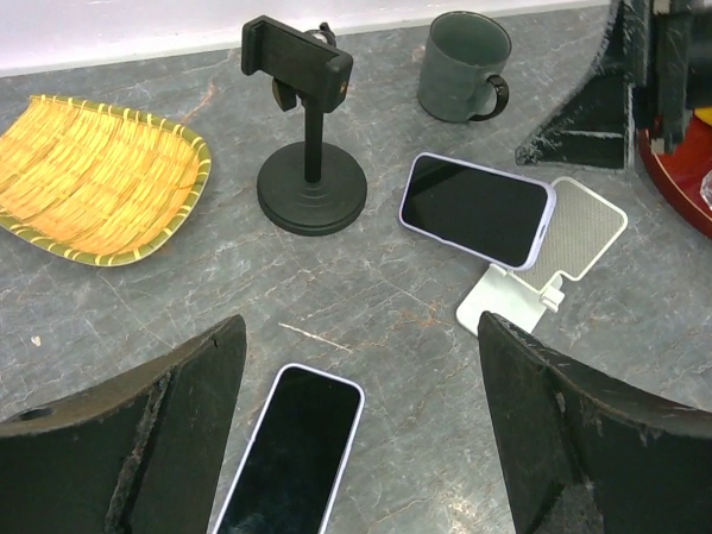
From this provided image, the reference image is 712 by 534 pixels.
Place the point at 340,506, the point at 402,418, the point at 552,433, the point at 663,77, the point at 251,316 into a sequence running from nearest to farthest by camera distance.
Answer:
the point at 552,433 < the point at 663,77 < the point at 340,506 < the point at 402,418 < the point at 251,316

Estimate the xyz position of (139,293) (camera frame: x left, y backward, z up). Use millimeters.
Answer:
(192, -417, -23)

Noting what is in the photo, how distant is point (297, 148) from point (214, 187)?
94 millimetres

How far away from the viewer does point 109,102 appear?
0.516 metres

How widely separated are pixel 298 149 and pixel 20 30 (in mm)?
339

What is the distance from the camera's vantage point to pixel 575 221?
37.4 centimetres

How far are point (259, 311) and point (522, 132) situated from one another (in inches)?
14.70

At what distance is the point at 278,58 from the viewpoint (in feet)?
1.049

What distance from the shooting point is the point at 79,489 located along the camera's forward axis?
0.064m

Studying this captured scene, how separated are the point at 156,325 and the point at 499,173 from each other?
1.049ft

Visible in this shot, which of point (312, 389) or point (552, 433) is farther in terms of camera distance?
point (312, 389)

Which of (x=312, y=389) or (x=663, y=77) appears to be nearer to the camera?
(x=663, y=77)

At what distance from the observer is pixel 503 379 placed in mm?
121

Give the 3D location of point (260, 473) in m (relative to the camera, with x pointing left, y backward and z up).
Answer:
(0.071, -0.347, -0.154)

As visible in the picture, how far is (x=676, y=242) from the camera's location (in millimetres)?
497

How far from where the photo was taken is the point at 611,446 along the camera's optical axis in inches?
2.67

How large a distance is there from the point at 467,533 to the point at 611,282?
11.06 inches

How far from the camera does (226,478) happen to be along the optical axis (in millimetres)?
352

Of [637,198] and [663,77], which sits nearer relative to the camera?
[663,77]

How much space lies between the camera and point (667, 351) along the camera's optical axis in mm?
434

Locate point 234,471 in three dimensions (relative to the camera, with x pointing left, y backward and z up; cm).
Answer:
(9.2, -35.5, -15.6)

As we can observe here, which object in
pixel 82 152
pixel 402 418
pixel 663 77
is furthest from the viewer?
pixel 82 152

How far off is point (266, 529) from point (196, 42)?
0.542 metres
